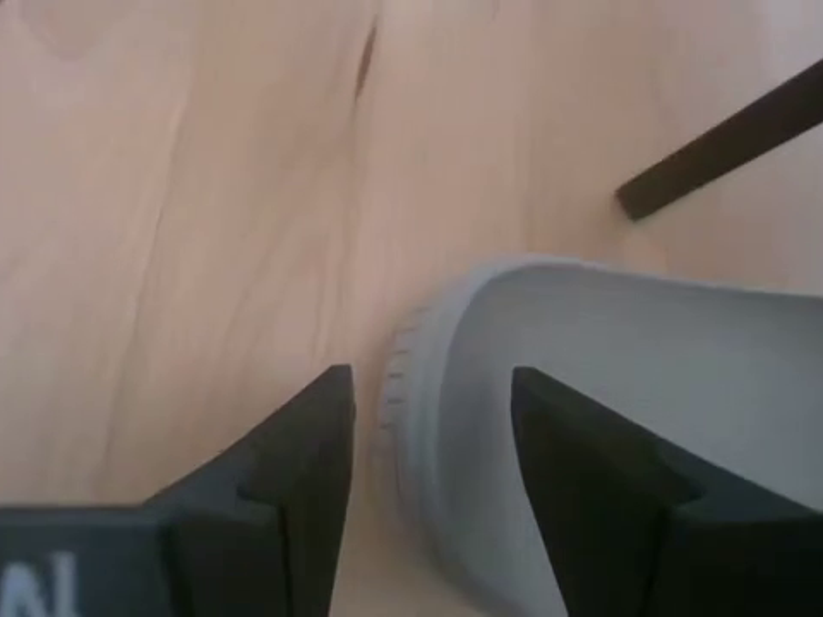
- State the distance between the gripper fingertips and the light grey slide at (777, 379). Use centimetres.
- 10.0 cm
